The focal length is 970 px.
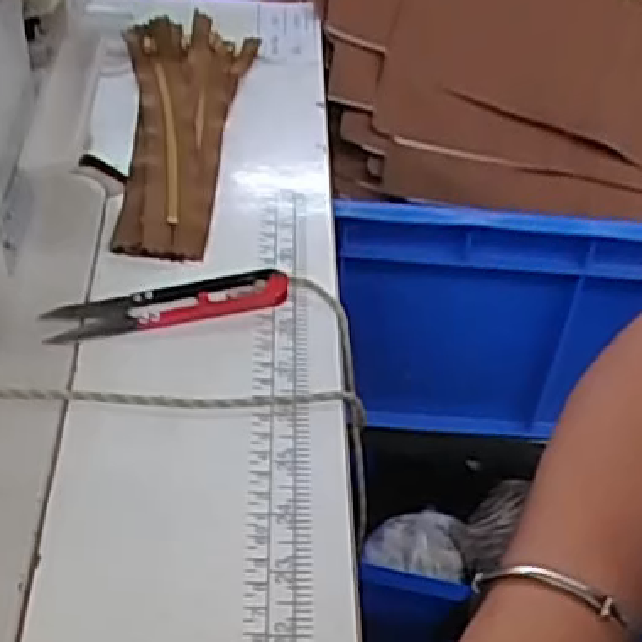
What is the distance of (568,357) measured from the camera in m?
0.68

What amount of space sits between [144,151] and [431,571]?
0.52 metres

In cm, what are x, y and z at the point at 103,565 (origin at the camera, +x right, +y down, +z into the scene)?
(-7.6, 8.5, 32.9)

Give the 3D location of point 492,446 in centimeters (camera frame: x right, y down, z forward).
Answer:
(13.1, 9.7, 73.7)

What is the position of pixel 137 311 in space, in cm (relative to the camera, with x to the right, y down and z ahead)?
(-7.9, -0.3, 41.9)

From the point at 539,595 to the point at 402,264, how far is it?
32.5cm

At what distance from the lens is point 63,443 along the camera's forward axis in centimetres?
36.6

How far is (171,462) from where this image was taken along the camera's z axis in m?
0.36

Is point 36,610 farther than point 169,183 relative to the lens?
No

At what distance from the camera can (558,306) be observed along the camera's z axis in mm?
649

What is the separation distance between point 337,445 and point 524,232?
284 mm

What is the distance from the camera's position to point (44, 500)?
1.134 ft

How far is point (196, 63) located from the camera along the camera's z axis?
55.6 centimetres

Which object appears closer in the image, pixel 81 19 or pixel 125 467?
pixel 125 467

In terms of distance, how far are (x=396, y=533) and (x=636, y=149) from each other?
411 millimetres

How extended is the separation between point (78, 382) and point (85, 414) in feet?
0.06

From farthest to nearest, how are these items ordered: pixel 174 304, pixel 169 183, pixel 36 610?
1. pixel 169 183
2. pixel 174 304
3. pixel 36 610

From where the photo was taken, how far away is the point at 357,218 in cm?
60.6

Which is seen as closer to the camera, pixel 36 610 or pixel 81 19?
pixel 36 610

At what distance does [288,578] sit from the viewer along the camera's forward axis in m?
0.33

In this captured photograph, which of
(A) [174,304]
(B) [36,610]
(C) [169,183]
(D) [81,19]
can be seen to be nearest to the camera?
(B) [36,610]

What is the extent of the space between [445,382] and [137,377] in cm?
35.4

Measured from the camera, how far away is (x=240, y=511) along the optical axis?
0.35 m
